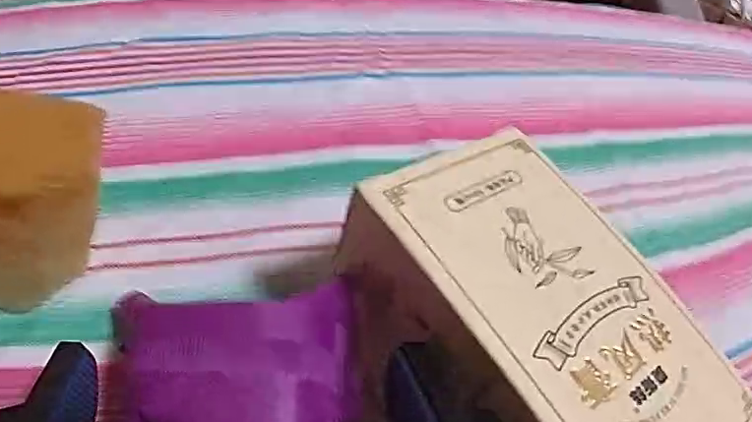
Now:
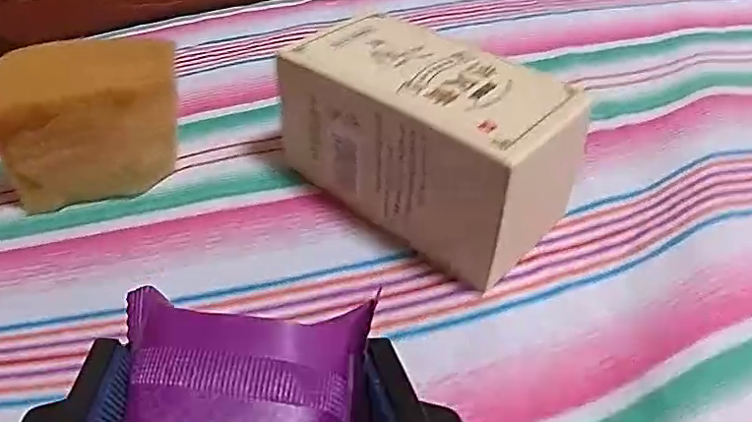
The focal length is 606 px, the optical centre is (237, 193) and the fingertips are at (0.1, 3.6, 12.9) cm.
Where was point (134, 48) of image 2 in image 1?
[38, 118]
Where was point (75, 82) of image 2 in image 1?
out of view
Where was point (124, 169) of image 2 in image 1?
[14, 278]
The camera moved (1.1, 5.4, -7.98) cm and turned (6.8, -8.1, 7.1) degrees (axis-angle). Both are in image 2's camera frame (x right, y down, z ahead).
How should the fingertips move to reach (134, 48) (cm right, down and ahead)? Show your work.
Same point in image 1: (38, 118)
Lens distortion: small
Corrected for the turn = (38, 118) rotated by (-6.8, 8.1, -7.1) degrees = (127, 211)
Shift in y = 211 - 48 = 163 px
Pixels from centre = 211 - 193 = 18 px
Depth = (focal length * move down - pixels from centre * move ahead) / shift = (606 * 5.4 - 18 * (-7.98)) / 163 = (3272.4 - (-143.64)) / 163 = 3416.04 / 163 = 21.0 cm
Right of the camera ≈ -3.7 cm
Down from the camera ≈ -5.2 cm
Offset = (right, down, depth) - fingertips = (-3.7, -5.2, 21.0) - (0.1, 3.6, 12.9) = (-3.8, -8.8, 8.1) cm
Would the fingertips close on that exact spot? no
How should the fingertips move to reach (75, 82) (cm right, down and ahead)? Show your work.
Same point in image 1: out of view, so can't triangulate
Depth ≈ 20.5 cm
Right of the camera ≈ -5.7 cm
Down from the camera ≈ -3.9 cm
Offset = (right, down, depth) - fingertips = (-5.7, -3.9, 20.5) - (0.1, 3.6, 12.9) = (-5.8, -7.5, 7.6) cm
Would the fingertips close on that exact spot? no
